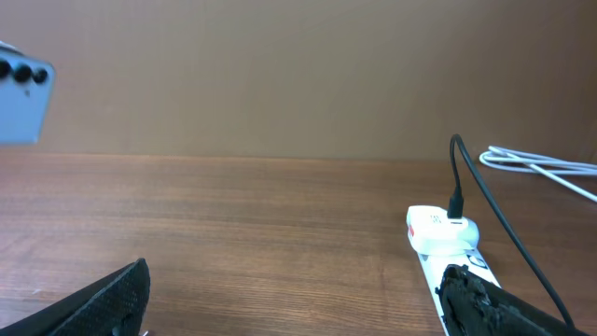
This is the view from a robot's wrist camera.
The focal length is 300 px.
[request] Wider than 10 centimeters? I mean the white plug at (442, 236).
[A] Yes
[B] No
[reply] B
[request] Distance of the white plug at (442, 236) from the lens?
[A] 8 centimeters
[B] 16 centimeters
[C] 33 centimeters
[D] 67 centimeters
[reply] C
